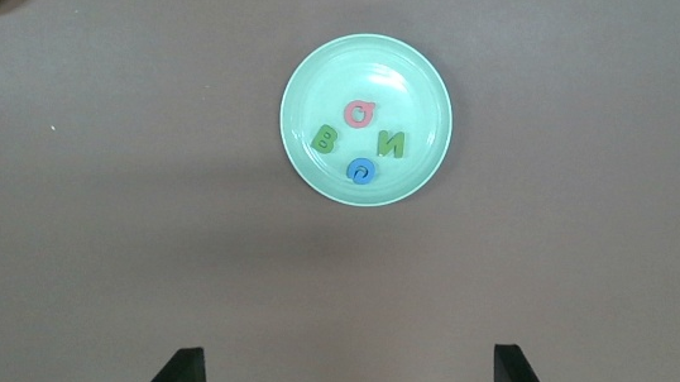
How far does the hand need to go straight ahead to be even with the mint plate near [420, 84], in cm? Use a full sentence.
The remaining forward travel before the fingers are even with the mint plate near [420, 84] is 42.0 centimetres.
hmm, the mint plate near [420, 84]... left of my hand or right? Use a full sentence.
To center on the mint plate near [420, 84], the arm must translate right.
